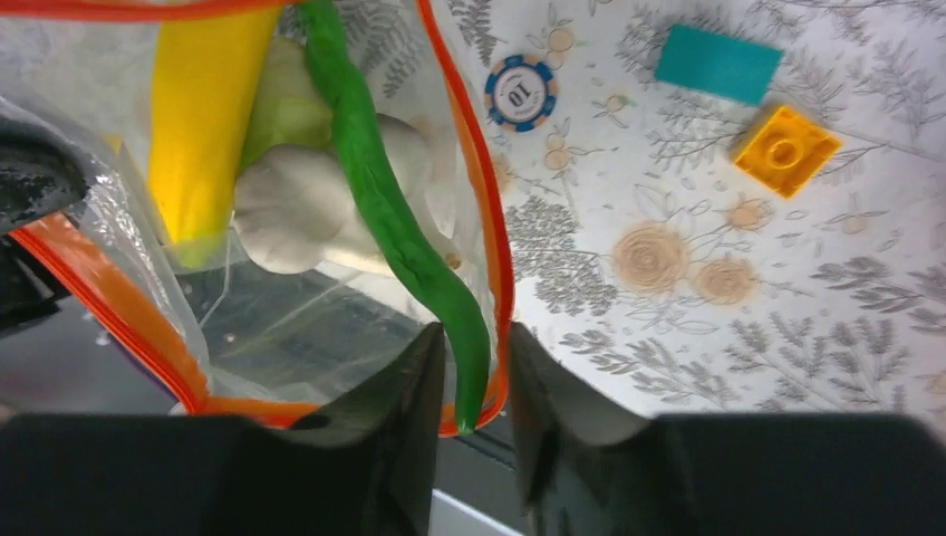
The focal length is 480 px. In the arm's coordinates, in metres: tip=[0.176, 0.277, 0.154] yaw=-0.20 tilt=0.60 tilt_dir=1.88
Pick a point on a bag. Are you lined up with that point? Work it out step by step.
Bag: pixel (109, 73)
Spot straight below the gripper: (475, 332)
Offset right in the image ≈ -0.328 m
Offset up in the image ≈ 0.088 m
Image right, in the arm's axes = (cos(yaw), sin(yaw)) = (cos(-0.20), sin(-0.20)) = (0.980, -0.199)
Image up, in the arm's axes = (-sin(yaw), cos(yaw)) = (0.199, 0.980)
Move = offset right × image right + offset up × image up = -0.328 × (0.980, -0.199) + 0.088 × (0.199, 0.980) = (-0.304, 0.152) m
Goal = tip + move = (0.176, 0.277) + (-0.304, 0.152) = (-0.128, 0.429) m
Distance to move = √((-0.304)² + 0.152²) = 0.340 m
Lined up (within 0.02 m)? 0.340 ≥ 0.02, so no
